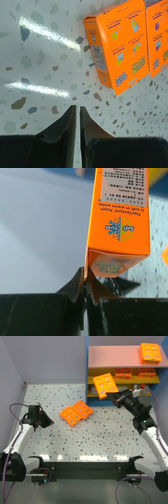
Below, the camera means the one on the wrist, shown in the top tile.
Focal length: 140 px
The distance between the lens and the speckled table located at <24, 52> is 20 centimeters.
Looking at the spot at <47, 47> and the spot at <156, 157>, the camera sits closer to the spot at <156, 157>.
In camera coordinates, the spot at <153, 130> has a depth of 50 centimeters.
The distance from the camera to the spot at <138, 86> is 37 centimeters.
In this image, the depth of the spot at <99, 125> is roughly 33 centimeters.
